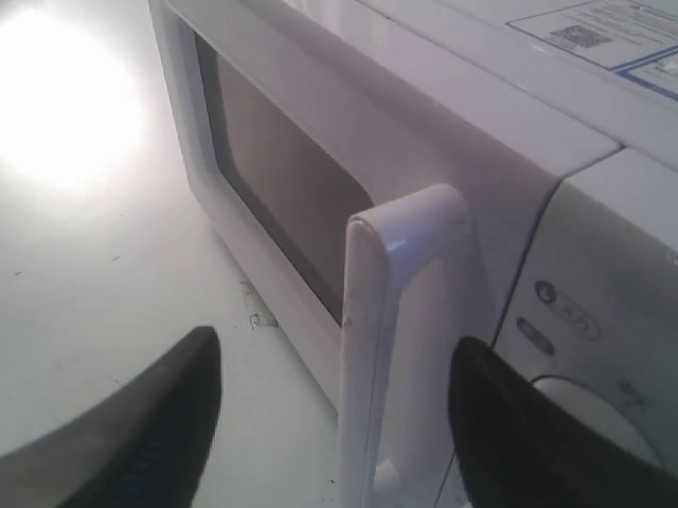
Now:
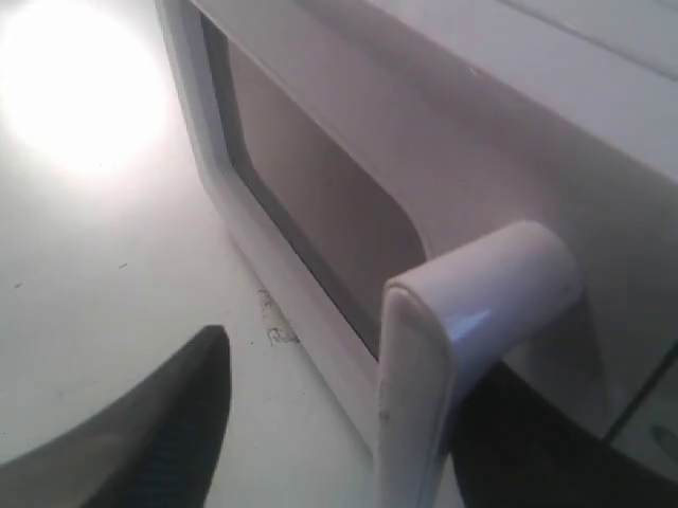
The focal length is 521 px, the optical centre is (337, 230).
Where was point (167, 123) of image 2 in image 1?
[168, 141]
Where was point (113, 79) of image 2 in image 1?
[118, 101]
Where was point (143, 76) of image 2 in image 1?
[145, 99]
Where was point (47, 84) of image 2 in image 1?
[55, 102]
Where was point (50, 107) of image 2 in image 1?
[58, 123]
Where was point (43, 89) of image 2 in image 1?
[52, 107]
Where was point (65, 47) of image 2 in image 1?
[71, 70]
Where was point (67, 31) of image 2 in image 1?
[73, 55]
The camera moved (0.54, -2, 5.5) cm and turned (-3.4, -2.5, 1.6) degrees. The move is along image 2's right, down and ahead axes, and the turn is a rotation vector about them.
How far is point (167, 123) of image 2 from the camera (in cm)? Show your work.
In image 1: (168, 141)
Lens distortion: small
Corrected for the turn = (168, 141) rotated by (3.4, 2.5, -1.6) degrees = (188, 115)
Shift in x = 188 - 167 = 21 px
Pixels from centre = 188 - 337 = -149 px
Depth = (focal length × move right - pixels from centre × move ahead) / shift = (521 × 0.54 - (-149) × 5.5) / 21 = (281.34 - (-819.5)) / 21 = 1100.84 / 21 = 52.4 cm
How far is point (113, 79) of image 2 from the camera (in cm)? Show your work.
In image 1: (118, 101)
Lens distortion: small
Corrected for the turn = (118, 101) rotated by (3.4, 2.5, -1.6) degrees = (137, 76)
Shift in x = 137 - 113 = 24 px
Pixels from centre = 137 - 337 = -200 px
Depth = (focal length × move right - pixels from centre × move ahead) / shift = (521 × 0.54 - (-200) × 5.5) / 24 = (281.34 - (-1100)) / 24 = 1381.34 / 24 = 57.6 cm
